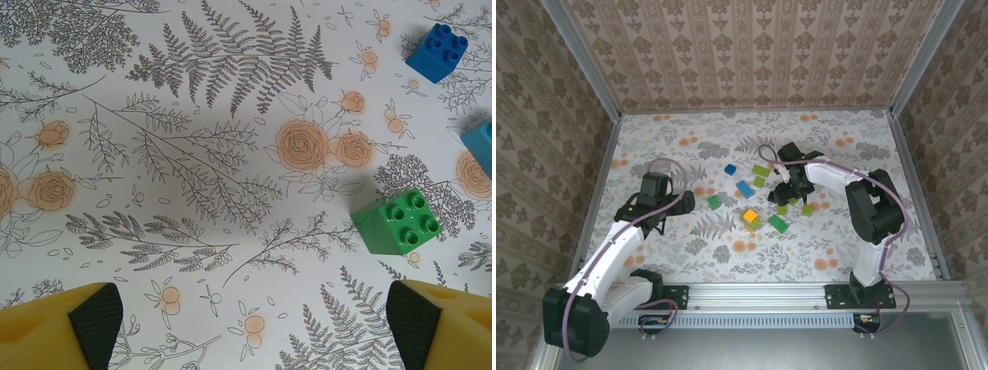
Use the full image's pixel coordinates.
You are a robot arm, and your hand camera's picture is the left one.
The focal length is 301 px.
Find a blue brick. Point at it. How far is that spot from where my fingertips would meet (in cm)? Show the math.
Where the fingertips would meet: pixel (254, 295), depth ≈ 9.4 cm
Blue brick: pixel (437, 51), depth ≈ 23.3 cm
Forward = object depth - fingertip depth = 23.3 - 9.4 = 13.9 cm
Right of the fingertips ≈ 14.7 cm
Down from the fingertips ≈ -13.9 cm
Distance = √(forward² + right² + down²) = √(13.9² + 14.7² + (-13.9)²) = 24.5 cm
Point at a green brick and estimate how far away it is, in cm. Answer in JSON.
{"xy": [399, 220], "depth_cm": 17.8}
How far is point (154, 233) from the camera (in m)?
0.20
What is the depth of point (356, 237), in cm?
21.6
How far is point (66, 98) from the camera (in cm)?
20.9
